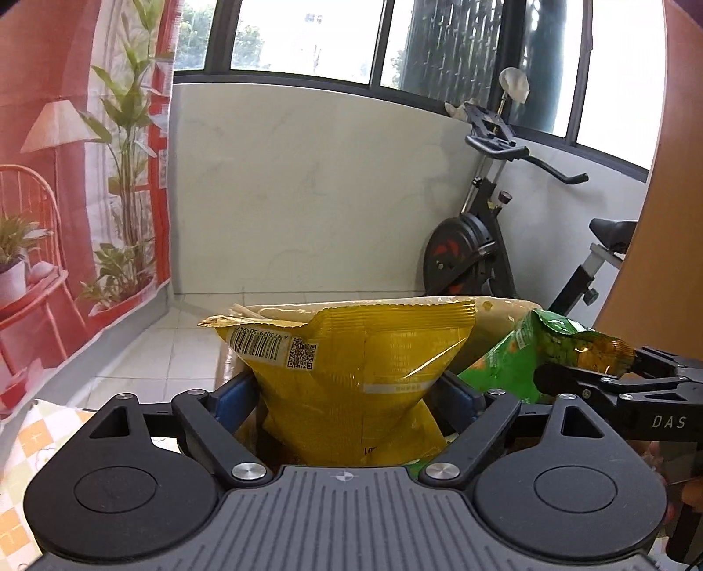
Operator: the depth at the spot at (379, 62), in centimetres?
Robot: The camera is 127.6 cm from the spot at (379, 62).
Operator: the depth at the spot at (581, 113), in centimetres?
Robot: Somewhere near 103.1 cm.
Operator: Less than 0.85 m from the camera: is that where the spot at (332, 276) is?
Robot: No
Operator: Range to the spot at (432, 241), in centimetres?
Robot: The camera is 155.8 cm from the spot at (432, 241).
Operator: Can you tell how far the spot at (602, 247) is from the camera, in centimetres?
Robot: Roughly 71.6 cm.
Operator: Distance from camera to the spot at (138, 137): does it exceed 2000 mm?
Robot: No
